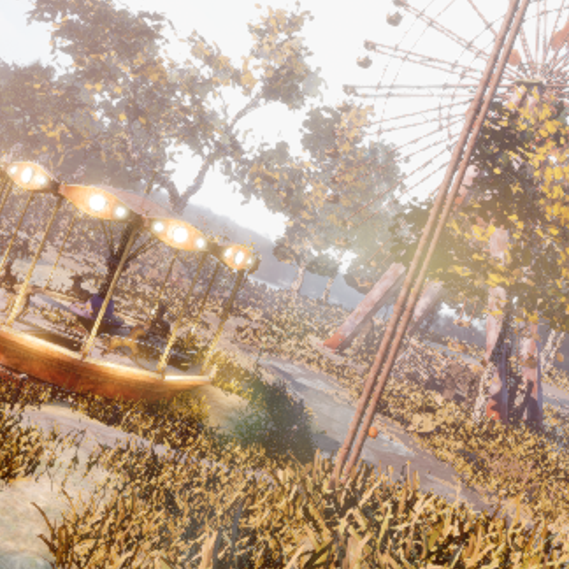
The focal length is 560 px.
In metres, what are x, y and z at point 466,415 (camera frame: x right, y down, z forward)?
(11.77, 8.32, 37.10)

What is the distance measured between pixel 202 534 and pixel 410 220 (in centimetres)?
2754

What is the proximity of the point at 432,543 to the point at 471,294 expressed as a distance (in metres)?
27.7

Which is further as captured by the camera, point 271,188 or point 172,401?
point 271,188

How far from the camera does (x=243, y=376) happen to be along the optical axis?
21.6m

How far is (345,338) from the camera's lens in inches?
1930

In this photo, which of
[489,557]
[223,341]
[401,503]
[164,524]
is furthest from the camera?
[223,341]

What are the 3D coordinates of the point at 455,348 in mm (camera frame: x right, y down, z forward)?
(14032, 5078, 46526)

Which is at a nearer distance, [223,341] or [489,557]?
[489,557]

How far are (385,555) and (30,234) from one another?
47367mm

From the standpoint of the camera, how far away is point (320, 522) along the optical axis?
9241mm

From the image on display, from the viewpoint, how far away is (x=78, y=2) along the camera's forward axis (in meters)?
53.1

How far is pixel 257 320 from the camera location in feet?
155

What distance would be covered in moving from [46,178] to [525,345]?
4277 cm

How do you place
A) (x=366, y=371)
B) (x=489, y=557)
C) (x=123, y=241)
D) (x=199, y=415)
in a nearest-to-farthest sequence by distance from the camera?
(x=489, y=557) → (x=199, y=415) → (x=123, y=241) → (x=366, y=371)

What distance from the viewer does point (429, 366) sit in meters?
47.5

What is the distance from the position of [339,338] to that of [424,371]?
753 centimetres

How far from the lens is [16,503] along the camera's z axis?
682 centimetres

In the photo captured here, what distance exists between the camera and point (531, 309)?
89.5 feet

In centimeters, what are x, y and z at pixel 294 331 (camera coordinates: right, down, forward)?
(80, 367, 4680)

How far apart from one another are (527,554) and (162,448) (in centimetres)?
700

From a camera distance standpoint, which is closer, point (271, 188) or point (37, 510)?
point (37, 510)

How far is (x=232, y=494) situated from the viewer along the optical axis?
30.1 feet
